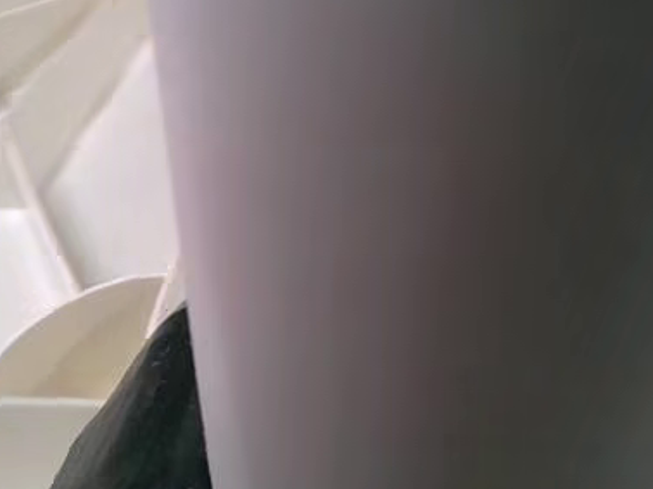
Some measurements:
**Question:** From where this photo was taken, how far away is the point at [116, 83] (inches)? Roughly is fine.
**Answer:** ~10 inches.

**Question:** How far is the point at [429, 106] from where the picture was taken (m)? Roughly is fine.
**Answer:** ~0.04 metres.

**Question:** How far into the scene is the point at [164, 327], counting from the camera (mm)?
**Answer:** ~73 millimetres.

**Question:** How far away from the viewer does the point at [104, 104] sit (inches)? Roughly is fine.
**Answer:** ~10 inches.

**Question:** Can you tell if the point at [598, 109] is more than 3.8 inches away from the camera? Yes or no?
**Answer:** No.

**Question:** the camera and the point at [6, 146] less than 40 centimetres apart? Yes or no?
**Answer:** Yes.

